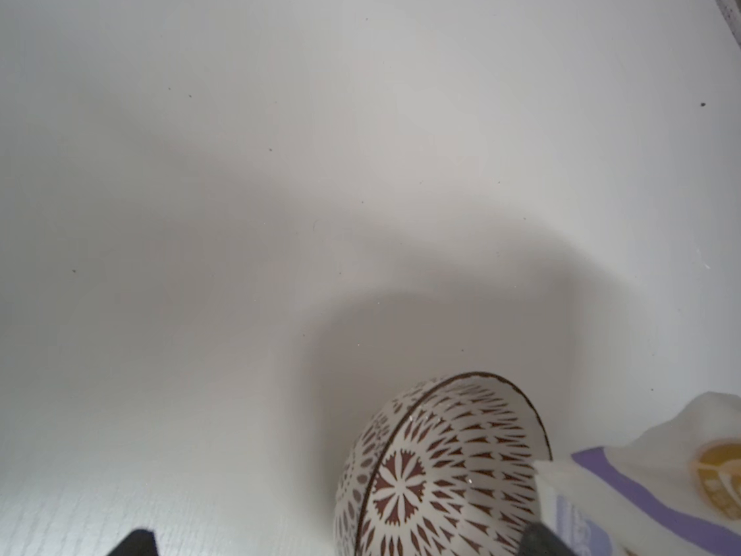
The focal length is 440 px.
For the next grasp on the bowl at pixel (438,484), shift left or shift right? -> right
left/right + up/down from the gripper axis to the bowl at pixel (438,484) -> right by 0.045 meters, down by 0.088 meters
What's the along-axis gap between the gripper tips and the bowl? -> about 0.087 meters
